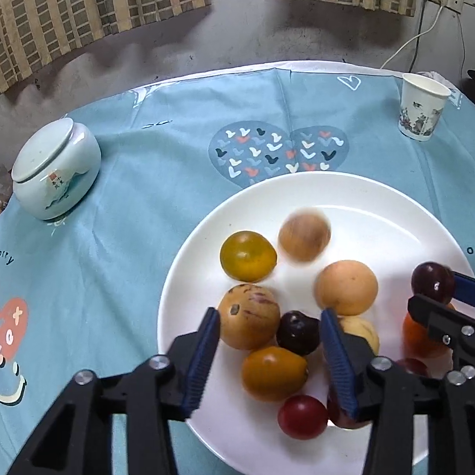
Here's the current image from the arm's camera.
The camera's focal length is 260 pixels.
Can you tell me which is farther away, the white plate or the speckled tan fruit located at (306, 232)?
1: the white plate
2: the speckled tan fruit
1

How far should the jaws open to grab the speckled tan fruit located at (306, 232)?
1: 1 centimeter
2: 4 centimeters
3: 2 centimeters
2

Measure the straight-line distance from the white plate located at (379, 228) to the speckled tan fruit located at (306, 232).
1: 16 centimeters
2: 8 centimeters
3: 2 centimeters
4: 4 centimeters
2

